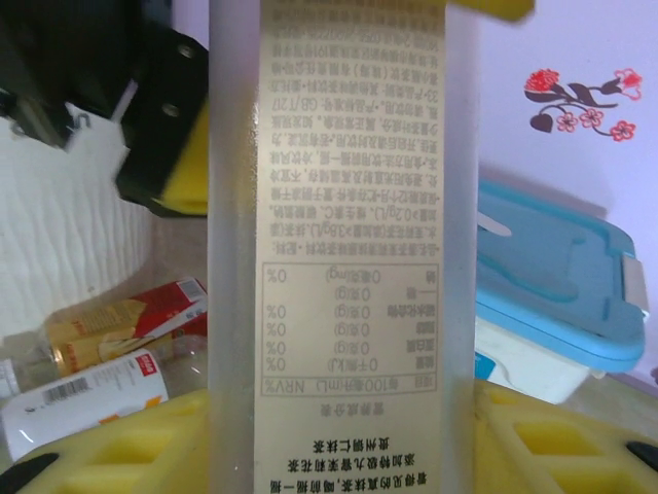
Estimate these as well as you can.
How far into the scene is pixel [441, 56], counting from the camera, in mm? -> Estimated at 69mm.
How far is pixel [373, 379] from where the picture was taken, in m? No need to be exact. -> The camera is 0.06m from pixel [373, 379].
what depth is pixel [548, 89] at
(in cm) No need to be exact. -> I'd say 44cm.
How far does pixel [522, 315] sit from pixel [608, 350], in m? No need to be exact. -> It's about 0.05m.
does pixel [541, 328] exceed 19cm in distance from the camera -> yes
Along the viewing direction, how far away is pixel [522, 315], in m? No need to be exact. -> Looks like 0.27m.
